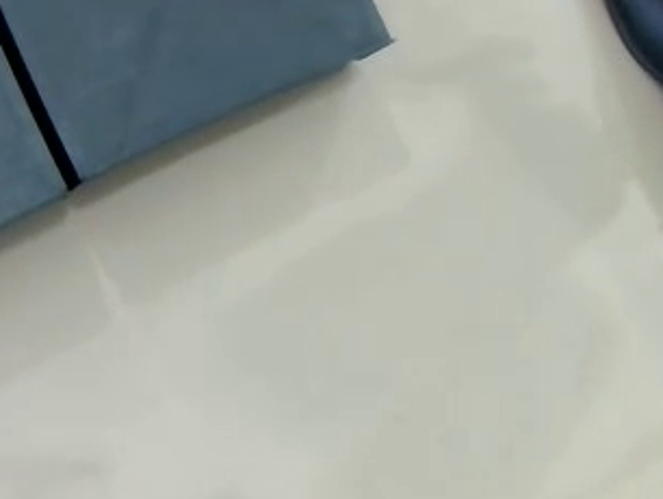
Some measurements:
Can you see whether point column 167, row 29 or point column 536, row 146 is farther from the camera? -> point column 536, row 146
i need the depth for point column 534, row 107
(Unit: metres) Just the number. -> 0.583
Please tell me the depth of point column 551, row 202 as seen from the camera. (Unit: metres) Just the number. -> 0.564
Point column 638, row 250 is how far from the camera? (Unit: metres) Just the number. -> 0.576
Tell me the distance from the viewpoint to point column 549, row 165. (Unit: metres) Just the number. -> 0.572
For this image, determine the depth of point column 404, row 44. (Unit: metres) Just the number. -> 0.566
how far apart point column 551, row 202 and point column 167, row 29
(Unit: metres) Just the number. -> 0.299
